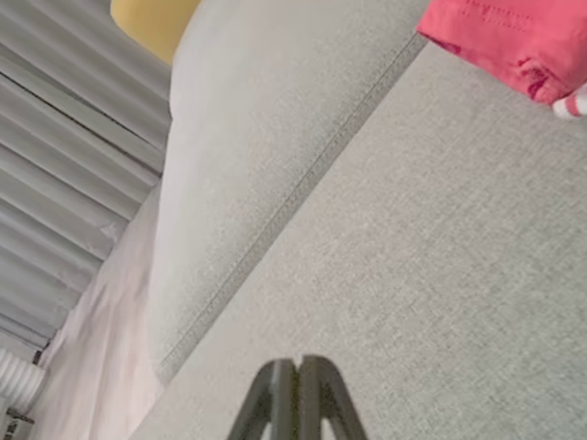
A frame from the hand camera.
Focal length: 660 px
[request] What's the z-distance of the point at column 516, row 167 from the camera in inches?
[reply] Approximately 9 inches
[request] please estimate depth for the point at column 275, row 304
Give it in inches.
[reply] Approximately 14 inches
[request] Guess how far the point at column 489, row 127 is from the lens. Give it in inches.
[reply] Approximately 11 inches
